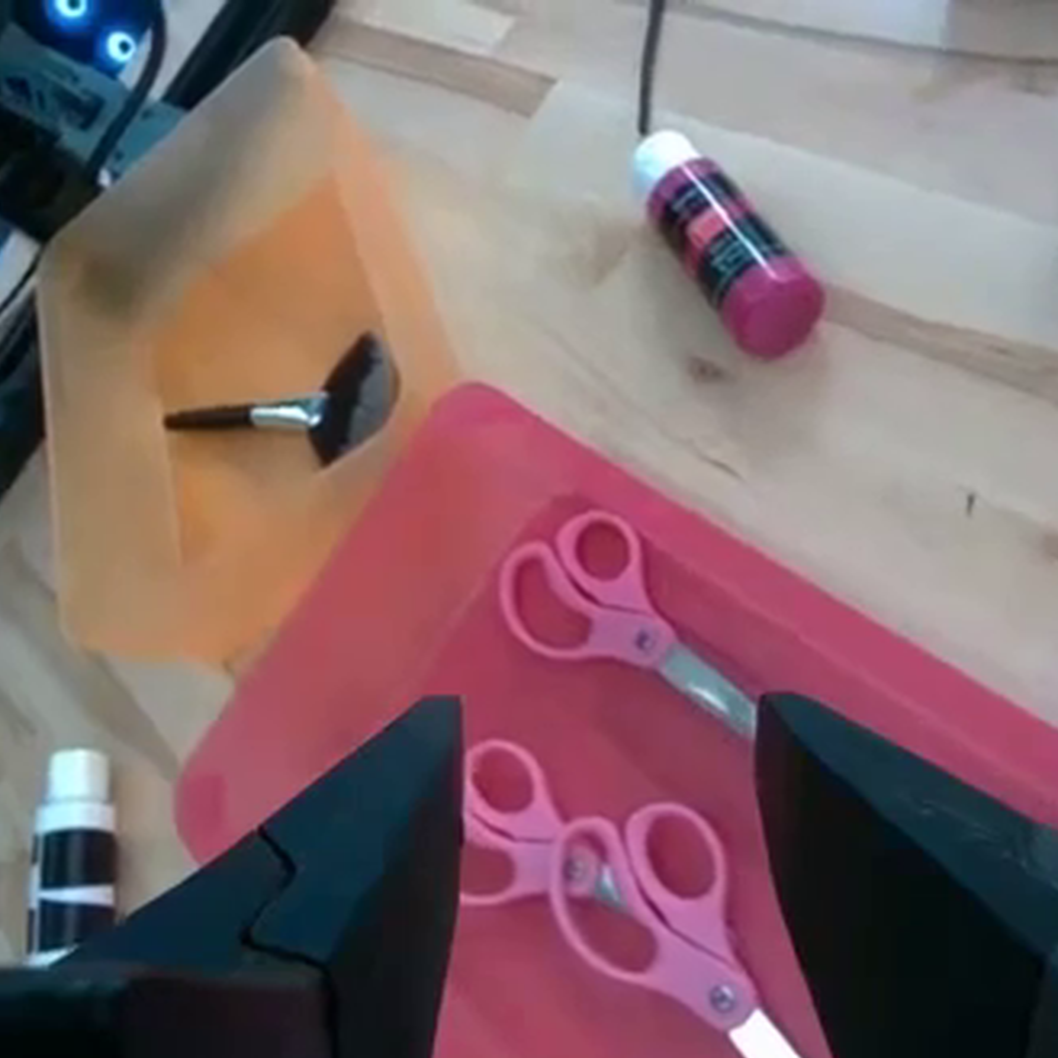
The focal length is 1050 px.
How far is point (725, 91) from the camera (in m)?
0.425
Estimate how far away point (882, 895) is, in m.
0.079
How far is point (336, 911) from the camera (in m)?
0.062
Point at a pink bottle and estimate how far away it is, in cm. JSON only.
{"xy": [754, 278], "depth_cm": 34.7}
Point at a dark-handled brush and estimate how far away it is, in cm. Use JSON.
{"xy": [339, 416], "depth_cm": 46.8}
